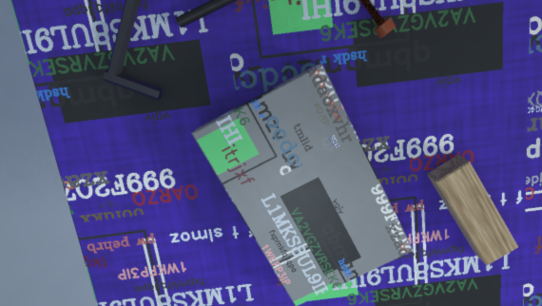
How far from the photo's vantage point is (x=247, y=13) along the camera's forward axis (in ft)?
0.80

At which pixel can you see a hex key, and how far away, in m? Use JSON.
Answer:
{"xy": [128, 25], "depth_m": 0.242}

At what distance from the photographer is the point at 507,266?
274 millimetres

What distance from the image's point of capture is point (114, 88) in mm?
257

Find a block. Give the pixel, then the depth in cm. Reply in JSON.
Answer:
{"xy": [473, 209], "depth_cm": 24.6}

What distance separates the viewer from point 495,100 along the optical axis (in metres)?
0.25

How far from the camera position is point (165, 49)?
0.25 m

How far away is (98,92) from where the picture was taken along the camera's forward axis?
25.8 centimetres

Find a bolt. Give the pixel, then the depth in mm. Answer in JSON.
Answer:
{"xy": [377, 18], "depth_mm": 233}

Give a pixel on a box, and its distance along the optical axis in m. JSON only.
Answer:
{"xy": [304, 185], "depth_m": 0.242}

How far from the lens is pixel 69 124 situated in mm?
263

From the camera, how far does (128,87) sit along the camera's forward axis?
0.820ft
